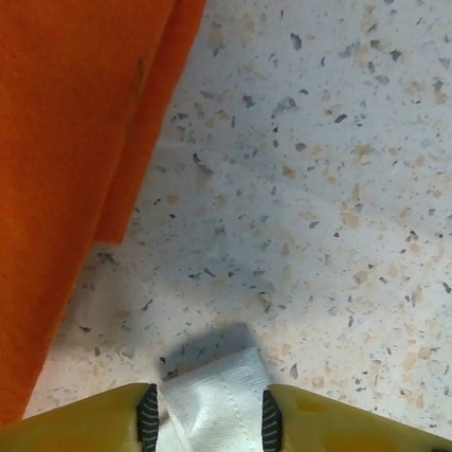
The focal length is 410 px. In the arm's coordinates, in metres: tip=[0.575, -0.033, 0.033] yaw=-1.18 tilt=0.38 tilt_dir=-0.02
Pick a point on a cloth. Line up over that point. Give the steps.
Cloth: pixel (14, 116)
Spot straight below the gripper: (199, 375)
Gap right in the image ≈ -0.036 m
Gap up in the image ≈ 0.061 m
Image right, in the arm's axes = (cos(yaw), sin(yaw)) = (cos(-1.18), sin(-1.18)) = (0.381, -0.925)
Image up, in the arm's axes = (-sin(yaw), cos(yaw)) = (0.925, 0.381)
Move = gap right × image right + gap up × image up = -0.036 × (0.381, -0.925) + 0.061 × (0.925, 0.381) = (0.043, 0.057) m
New position = tip + move = (0.575, -0.033) + (0.043, 0.057) = (0.618, 0.024) m
Distance to move = √(0.043² + 0.057²) = 0.071 m
Lined up before the move (within 0.02 m)? 0.071 ≥ 0.02, so no
